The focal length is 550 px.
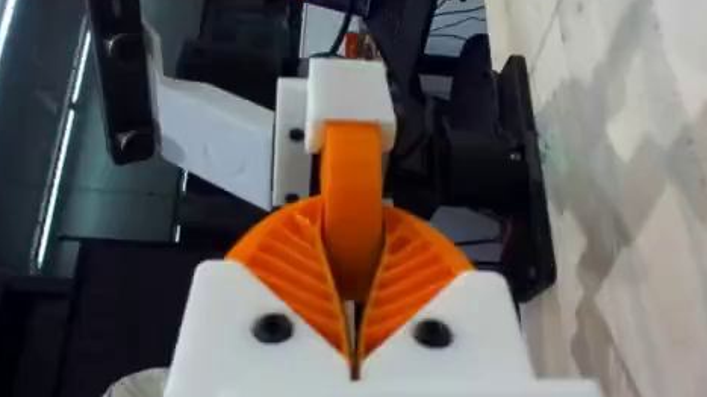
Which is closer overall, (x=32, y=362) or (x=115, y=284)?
(x=115, y=284)

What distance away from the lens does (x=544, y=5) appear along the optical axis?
0.436 m

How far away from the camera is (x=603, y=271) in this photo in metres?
0.330

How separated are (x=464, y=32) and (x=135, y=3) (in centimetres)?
248.1

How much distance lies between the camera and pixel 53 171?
2735 millimetres

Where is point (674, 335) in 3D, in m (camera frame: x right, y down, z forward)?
(0.151, 0.064, 0.267)

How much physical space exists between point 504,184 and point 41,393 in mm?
2294

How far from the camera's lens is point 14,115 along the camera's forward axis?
2763 mm

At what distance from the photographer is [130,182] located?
2.912m

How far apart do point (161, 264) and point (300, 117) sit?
170.6 cm

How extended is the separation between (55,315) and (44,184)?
800 mm

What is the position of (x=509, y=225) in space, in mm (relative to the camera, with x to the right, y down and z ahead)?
(124, 21, 448)

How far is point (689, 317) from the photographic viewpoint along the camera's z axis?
0.258 meters

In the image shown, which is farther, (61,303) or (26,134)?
(26,134)

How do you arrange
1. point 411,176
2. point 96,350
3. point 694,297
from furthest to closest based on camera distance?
point 96,350 > point 411,176 > point 694,297

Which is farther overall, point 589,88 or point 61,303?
point 61,303

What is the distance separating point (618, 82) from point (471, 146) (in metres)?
0.119

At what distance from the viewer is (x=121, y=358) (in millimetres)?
1719

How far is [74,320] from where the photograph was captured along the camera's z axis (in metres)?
1.732

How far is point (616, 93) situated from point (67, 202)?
2.965m

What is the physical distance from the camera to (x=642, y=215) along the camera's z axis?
0.973 ft

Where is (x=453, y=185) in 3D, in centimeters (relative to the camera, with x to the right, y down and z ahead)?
(7.5, -1.0, 41.8)

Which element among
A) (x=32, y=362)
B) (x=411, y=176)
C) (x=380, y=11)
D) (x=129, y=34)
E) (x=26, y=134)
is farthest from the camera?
(x=26, y=134)
